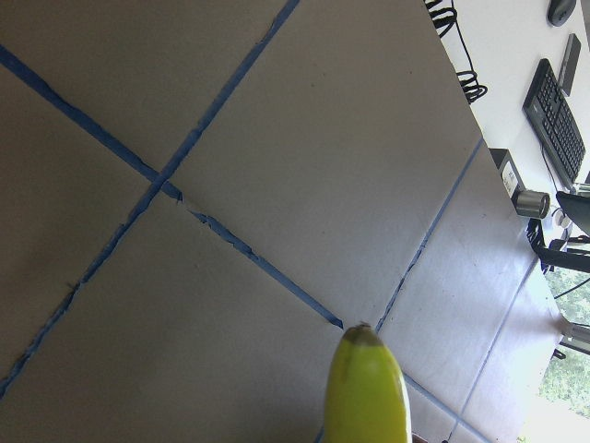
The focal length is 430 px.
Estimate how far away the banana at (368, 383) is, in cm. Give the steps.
Real size ≈ 3.1 cm
Opposite edges: (327, 383), (404, 383)
Size in the image = 404 - 327 = 77 px
Distance from the camera = focal length * real size / size in the image = 430 * 3.1 / 77 = 17.3 cm
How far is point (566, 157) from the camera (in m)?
1.210
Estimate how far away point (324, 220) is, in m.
0.514
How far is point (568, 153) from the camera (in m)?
1.210
